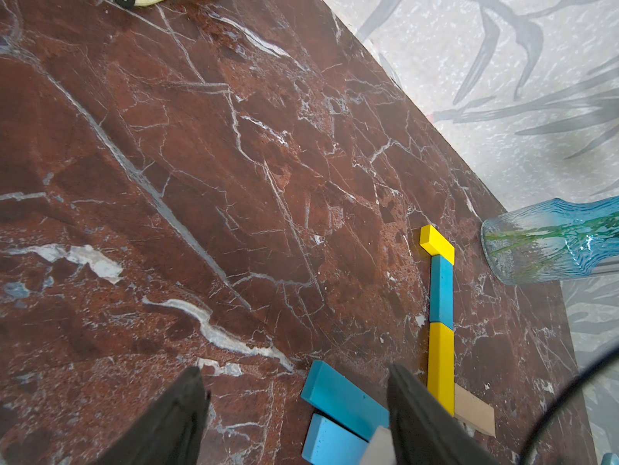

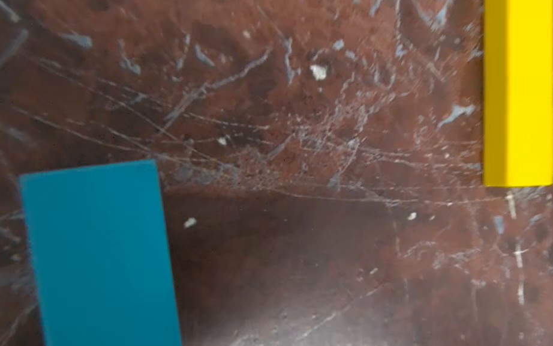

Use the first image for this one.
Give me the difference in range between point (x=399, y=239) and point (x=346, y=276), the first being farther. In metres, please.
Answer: 0.074 metres
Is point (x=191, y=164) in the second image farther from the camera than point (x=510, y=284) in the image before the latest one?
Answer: Nope
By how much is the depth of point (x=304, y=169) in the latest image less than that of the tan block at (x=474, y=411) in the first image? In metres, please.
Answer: 0.184 metres
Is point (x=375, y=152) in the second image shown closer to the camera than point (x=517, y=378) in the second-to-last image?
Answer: Yep
